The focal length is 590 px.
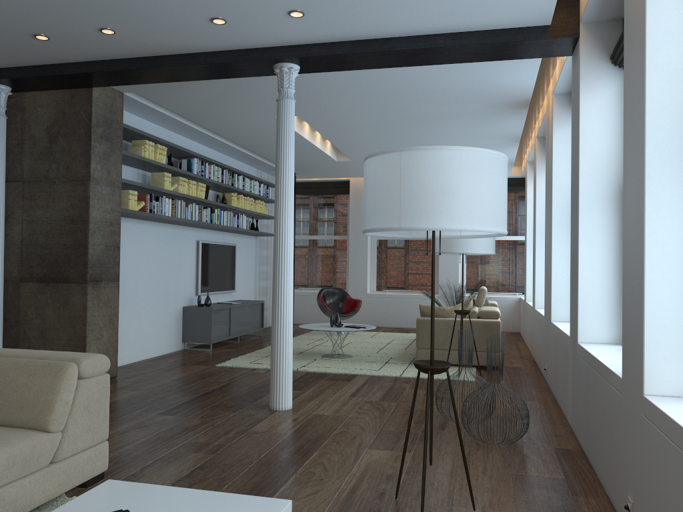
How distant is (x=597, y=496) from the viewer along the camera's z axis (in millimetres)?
3134

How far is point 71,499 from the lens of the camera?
295 cm

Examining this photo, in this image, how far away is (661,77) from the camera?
249 centimetres

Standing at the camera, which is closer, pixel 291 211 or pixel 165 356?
pixel 291 211

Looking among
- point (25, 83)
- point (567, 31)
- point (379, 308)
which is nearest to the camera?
point (567, 31)

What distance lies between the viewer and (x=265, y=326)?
11442 millimetres

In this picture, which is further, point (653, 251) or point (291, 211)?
point (291, 211)

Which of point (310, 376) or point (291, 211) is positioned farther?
point (310, 376)

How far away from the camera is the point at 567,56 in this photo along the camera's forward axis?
15.4ft

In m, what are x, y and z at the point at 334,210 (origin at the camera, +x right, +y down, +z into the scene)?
(-0.15, -0.97, 12.55)

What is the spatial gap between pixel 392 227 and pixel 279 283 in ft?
7.99

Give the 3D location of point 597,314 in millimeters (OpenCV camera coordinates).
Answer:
(1832, 417, 4226)

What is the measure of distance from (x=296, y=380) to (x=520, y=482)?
3.24 m

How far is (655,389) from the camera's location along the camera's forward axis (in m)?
2.47

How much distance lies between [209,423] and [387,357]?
12.2ft

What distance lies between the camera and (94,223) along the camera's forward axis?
5.80 meters

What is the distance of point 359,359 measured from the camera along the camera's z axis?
759cm

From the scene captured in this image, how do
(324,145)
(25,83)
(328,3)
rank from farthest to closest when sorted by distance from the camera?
1. (324,145)
2. (25,83)
3. (328,3)

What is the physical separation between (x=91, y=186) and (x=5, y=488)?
3716mm

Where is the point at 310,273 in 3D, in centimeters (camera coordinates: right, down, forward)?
(-66, 38, 1260)

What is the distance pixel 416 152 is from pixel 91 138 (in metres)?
4.26

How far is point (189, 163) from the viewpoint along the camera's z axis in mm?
7797

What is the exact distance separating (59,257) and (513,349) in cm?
630
